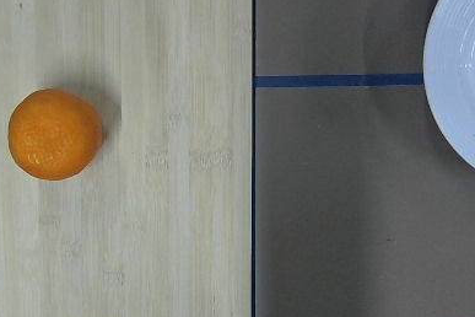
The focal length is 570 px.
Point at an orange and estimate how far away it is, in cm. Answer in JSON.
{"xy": [54, 132], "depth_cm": 43.3}
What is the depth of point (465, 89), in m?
0.489
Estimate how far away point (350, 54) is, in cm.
50.5
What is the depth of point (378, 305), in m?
0.528
